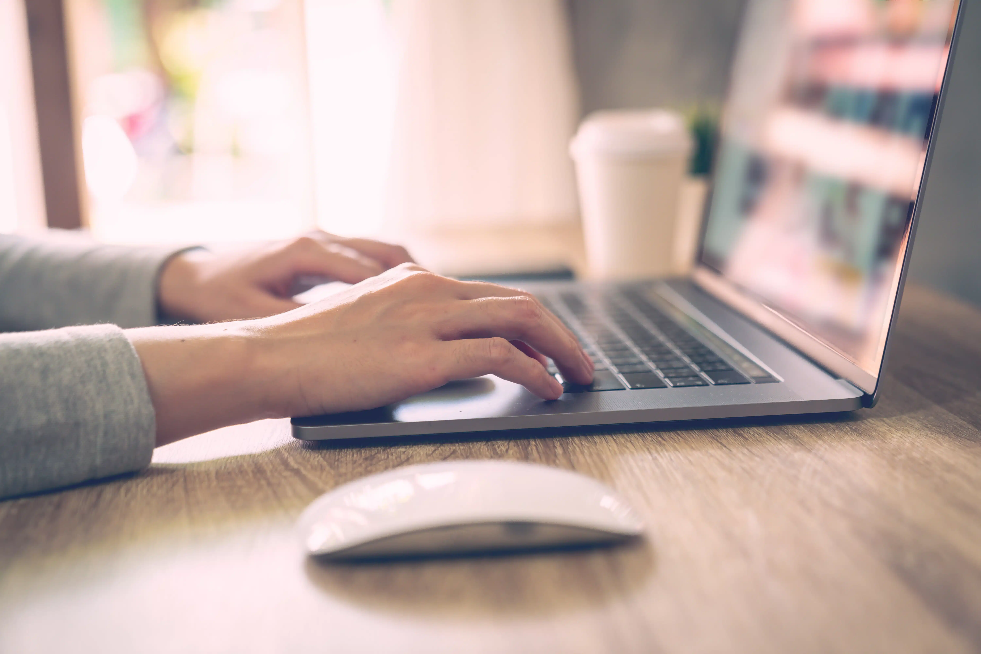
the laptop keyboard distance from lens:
18in.
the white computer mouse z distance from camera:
11in.
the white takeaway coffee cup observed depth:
27in.
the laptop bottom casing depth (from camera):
15in.
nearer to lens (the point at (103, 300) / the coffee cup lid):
The point at (103, 300).
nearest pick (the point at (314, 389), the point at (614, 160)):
The point at (314, 389).
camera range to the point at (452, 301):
16in.
